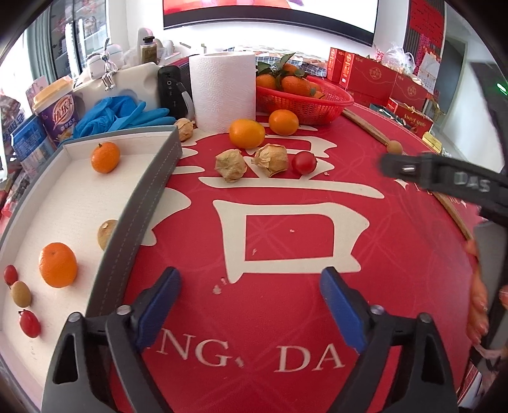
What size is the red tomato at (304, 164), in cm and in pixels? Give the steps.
Physical span ≈ 2.2 cm
Endpoints: (298, 152), (309, 173)
Span in pixels = sqrt((309 - 298)^2 + (173 - 152)^2) = 24 px
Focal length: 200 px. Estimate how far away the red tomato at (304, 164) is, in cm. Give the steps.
Depth = focal length * physical span / span in pixels = 200 * 2.2 / 24 = 18.3 cm
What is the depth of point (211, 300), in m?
0.109
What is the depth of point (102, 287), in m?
0.083
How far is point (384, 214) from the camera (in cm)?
15.4
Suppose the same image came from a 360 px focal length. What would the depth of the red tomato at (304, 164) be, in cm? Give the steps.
Depth = focal length * physical span / span in pixels = 360 * 2.2 / 24 = 33.0 cm
